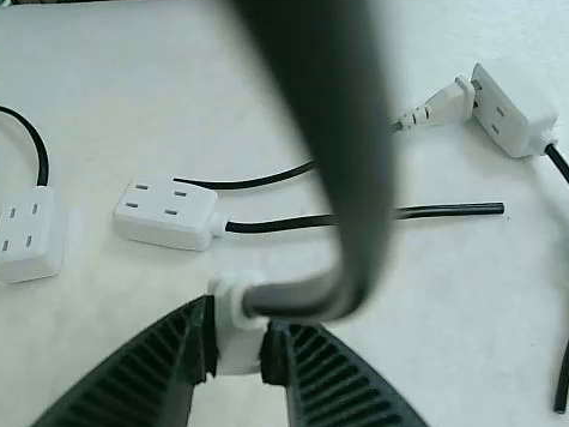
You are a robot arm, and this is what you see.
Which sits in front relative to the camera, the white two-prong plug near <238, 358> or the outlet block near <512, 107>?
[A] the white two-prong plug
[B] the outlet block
A
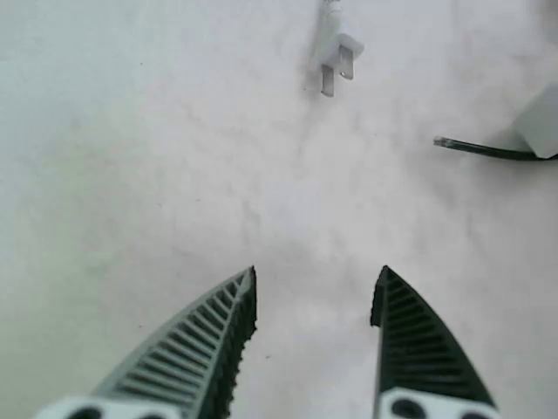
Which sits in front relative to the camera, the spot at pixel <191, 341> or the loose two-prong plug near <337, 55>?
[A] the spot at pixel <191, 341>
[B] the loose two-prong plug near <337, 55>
A
